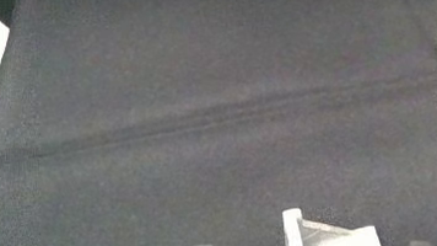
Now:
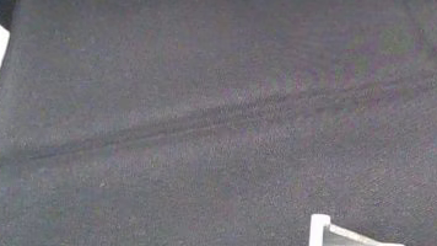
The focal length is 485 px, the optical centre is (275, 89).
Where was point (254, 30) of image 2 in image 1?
[255, 27]
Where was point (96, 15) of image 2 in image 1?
[96, 13]
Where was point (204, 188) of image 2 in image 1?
[204, 187]
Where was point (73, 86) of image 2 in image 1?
[72, 84]
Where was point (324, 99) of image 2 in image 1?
[325, 97]
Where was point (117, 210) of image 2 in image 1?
[117, 209]
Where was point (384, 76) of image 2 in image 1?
[385, 74]
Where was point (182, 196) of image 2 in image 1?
[182, 194]
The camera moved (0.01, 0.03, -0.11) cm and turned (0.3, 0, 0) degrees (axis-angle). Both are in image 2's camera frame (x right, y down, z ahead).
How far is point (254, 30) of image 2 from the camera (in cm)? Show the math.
In image 1: (255, 27)
Lens distortion: small
Without the rotation = (255, 27) rotated by (-0.3, 0, 0) degrees = (255, 30)
Disparity in x = 255 - 254 = 1 px, too small to triangulate
Estimated depth: about 29.6 cm
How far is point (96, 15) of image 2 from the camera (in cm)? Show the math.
In image 1: (96, 13)
Lens distortion: small
Without the rotation = (96, 13) rotated by (-0.3, 0, 0) degrees = (96, 16)
Disparity in y = 16 - 15 = 1 px, too small to triangulate
Estimated depth: about 31.0 cm
